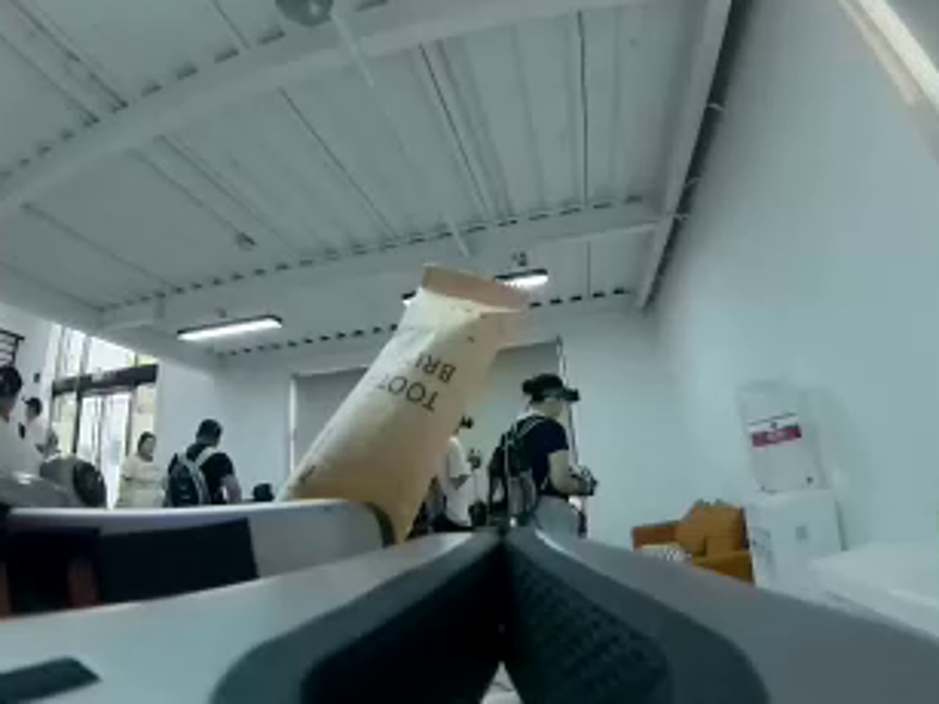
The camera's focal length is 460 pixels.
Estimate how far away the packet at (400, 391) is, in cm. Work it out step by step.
Physical size: about 3.8 cm
Edge pixels: (364, 372), (458, 423)
Size in pixels = sqrt((458 - 364)^2 + (423 - 372)^2) = 107 px
Depth = focal length * physical size / size in pixels = 460 * 3.8 / 107 = 16.3 cm
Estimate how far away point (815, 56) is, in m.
1.31
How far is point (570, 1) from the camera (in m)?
1.62
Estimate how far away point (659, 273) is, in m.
4.55
